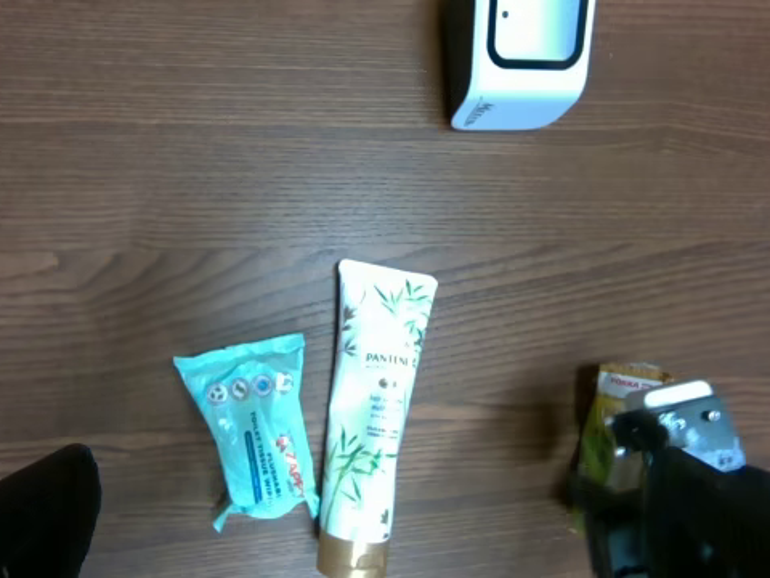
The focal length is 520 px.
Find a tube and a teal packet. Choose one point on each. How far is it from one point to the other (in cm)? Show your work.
Tube: pixel (387, 294), depth ≈ 37.4 cm
Teal packet: pixel (241, 378), depth ≈ 34.4 cm
Difference across the image ≈ 11.2 cm
Depth difference = 37.4 − 34.4 = 3.0 cm
Straight-line distance = √(difference across the image² + depth difference²) = √(11.2² + 3.0²) = 11.6 cm
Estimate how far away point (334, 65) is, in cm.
39.3
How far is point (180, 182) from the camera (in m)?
0.367
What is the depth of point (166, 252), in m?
0.363
